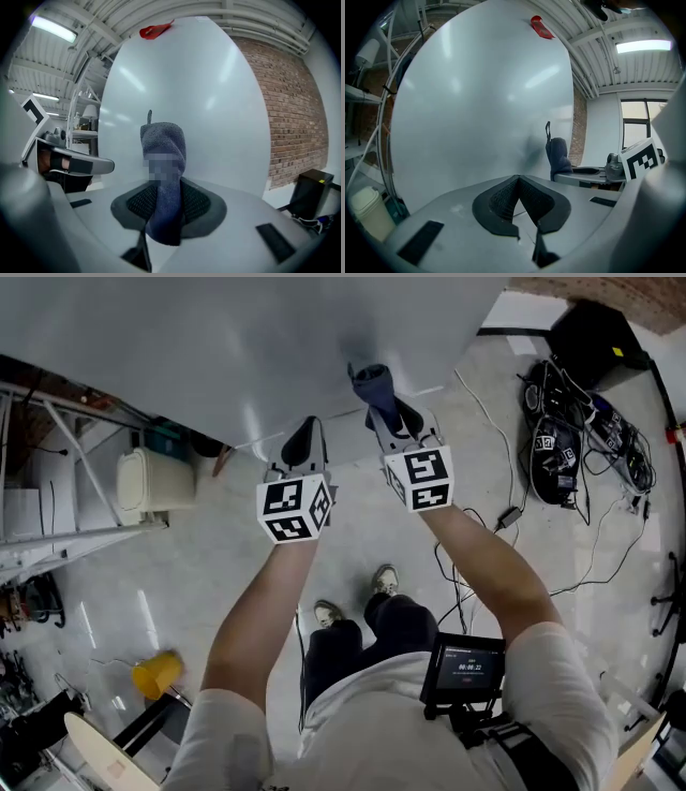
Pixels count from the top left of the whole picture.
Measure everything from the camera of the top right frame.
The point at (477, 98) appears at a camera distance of 11.8cm.
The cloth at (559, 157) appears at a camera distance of 14.4cm.
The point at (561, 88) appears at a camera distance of 24.7cm.
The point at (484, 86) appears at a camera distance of 12.1cm.
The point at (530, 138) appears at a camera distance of 18.3cm.
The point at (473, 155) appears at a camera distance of 12.2cm.
